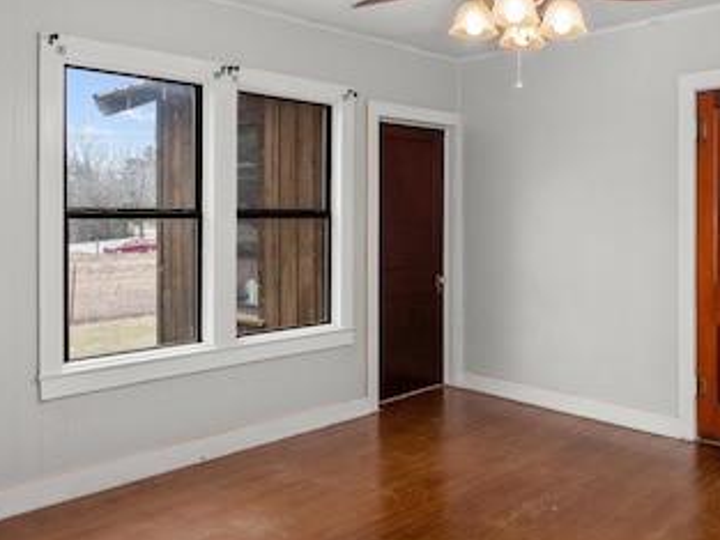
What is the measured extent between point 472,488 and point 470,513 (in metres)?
0.31

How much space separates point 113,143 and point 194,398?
1548mm

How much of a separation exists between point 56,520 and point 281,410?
145 centimetres

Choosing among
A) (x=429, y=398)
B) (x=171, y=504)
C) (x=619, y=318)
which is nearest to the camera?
(x=171, y=504)

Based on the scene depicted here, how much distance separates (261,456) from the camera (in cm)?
439

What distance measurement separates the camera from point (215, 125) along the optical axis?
169 inches

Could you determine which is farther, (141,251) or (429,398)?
(429,398)

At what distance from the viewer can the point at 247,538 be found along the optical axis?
3.31 meters

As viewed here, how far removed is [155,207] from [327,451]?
71.0 inches

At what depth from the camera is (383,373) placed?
5409 mm

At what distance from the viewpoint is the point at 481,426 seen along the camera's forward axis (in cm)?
475

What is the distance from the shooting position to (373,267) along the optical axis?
5120mm

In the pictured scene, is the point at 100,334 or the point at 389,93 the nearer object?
the point at 100,334

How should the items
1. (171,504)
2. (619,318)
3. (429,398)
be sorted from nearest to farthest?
(171,504) < (619,318) < (429,398)

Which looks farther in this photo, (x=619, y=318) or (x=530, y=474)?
(x=619, y=318)

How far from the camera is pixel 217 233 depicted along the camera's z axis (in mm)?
4350

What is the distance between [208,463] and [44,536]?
39.4 inches

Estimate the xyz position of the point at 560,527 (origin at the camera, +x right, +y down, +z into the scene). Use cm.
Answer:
(95, 121, 320)

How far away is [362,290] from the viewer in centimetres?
510

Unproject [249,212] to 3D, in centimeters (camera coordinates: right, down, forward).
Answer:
(-69, -39, 464)

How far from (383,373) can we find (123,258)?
2.13 metres

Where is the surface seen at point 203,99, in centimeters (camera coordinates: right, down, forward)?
(-92, -104, 432)

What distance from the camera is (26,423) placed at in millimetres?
3769
